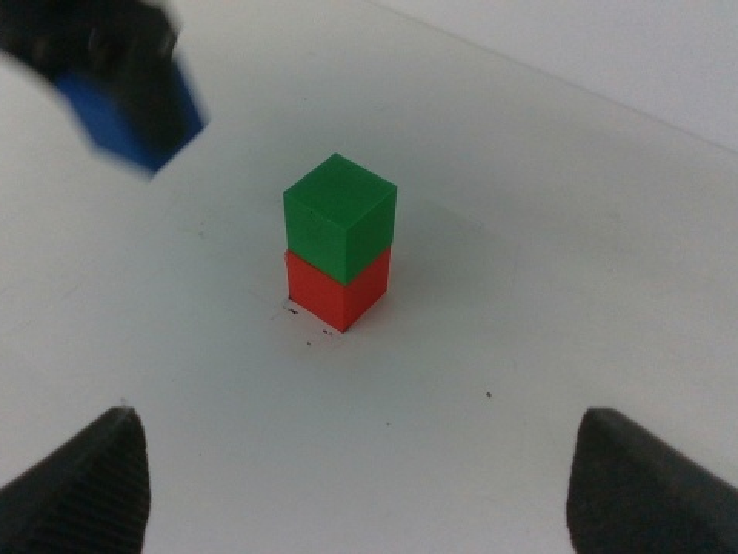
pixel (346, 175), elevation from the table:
10 cm
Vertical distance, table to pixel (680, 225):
0 cm
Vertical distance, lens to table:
38 cm
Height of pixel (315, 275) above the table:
4 cm
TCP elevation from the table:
27 cm
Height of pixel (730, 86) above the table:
7 cm
